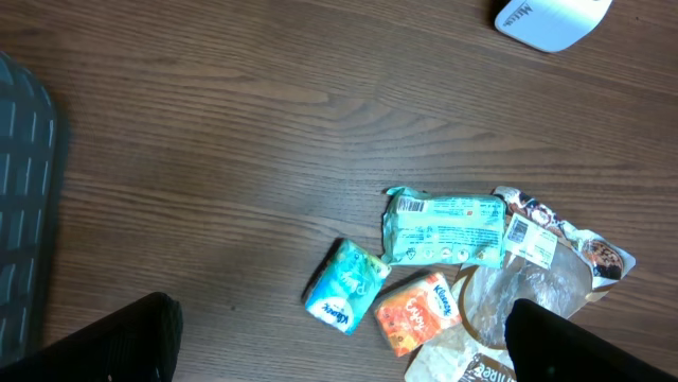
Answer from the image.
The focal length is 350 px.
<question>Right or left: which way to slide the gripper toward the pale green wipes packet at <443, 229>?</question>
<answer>Right</answer>
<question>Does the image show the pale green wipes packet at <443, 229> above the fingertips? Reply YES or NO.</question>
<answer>YES</answer>
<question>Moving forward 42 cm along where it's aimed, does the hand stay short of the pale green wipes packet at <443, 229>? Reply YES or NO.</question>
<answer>NO</answer>
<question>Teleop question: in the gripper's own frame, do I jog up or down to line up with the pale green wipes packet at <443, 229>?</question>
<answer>Down</answer>
